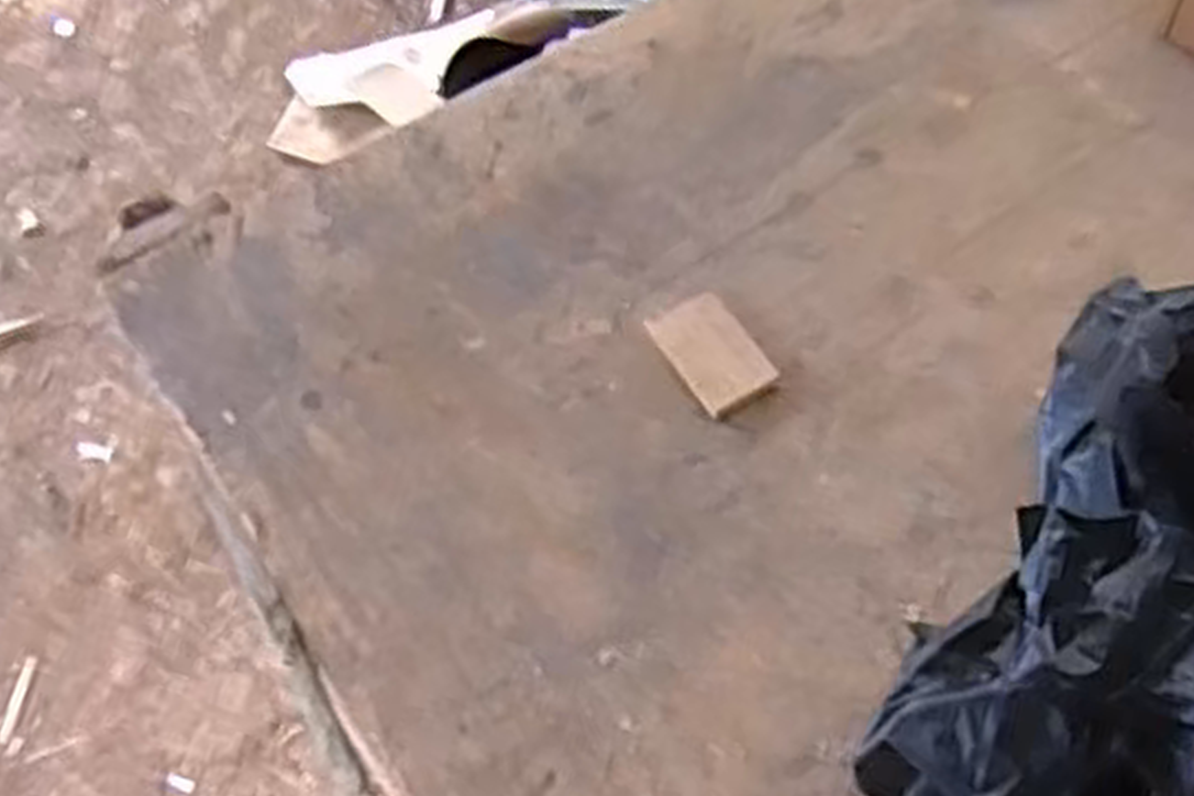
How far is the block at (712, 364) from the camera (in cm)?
75.2
